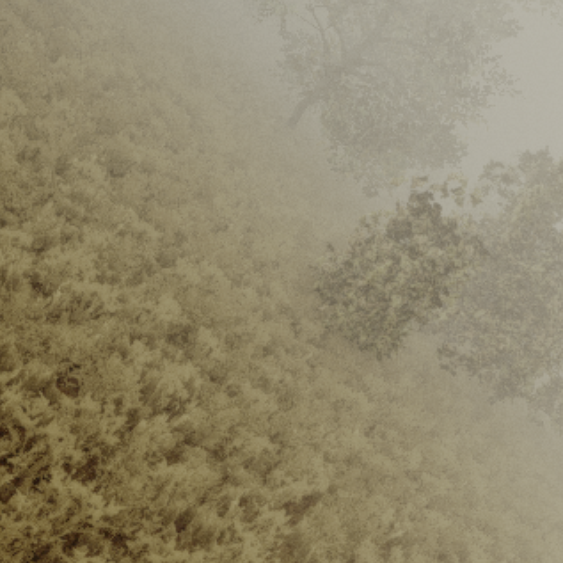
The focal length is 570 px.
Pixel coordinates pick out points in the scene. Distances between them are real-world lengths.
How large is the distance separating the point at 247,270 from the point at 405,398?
13.5 ft

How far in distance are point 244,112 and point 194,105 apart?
5323mm

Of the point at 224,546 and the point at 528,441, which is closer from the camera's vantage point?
the point at 224,546

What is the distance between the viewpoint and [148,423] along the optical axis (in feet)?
21.9

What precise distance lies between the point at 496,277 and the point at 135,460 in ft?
37.7

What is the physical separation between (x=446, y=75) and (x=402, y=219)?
35.6 feet

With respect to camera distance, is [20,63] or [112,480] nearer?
[112,480]

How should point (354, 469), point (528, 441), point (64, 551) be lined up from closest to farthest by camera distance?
point (64, 551) → point (354, 469) → point (528, 441)

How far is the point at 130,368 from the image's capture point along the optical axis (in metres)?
6.76

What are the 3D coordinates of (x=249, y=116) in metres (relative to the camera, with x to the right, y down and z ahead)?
(-0.90, -5.78, 22.12)

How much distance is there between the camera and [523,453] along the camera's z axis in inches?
550

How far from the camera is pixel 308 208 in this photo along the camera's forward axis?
1788 centimetres

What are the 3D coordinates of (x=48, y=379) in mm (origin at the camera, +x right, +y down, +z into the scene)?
(-2279, 1043, 6218)

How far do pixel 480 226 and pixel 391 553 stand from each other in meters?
12.0

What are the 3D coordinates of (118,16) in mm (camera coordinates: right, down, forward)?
(-4380, -7374, 18710)

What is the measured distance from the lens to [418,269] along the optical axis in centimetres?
997

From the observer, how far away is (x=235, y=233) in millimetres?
12630

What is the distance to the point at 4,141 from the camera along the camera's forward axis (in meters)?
9.24

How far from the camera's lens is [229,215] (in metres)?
12.8

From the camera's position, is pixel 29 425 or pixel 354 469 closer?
pixel 29 425

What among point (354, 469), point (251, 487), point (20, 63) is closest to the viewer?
point (251, 487)

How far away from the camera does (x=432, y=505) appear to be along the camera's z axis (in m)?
9.35

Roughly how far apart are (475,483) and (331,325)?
4.29 metres
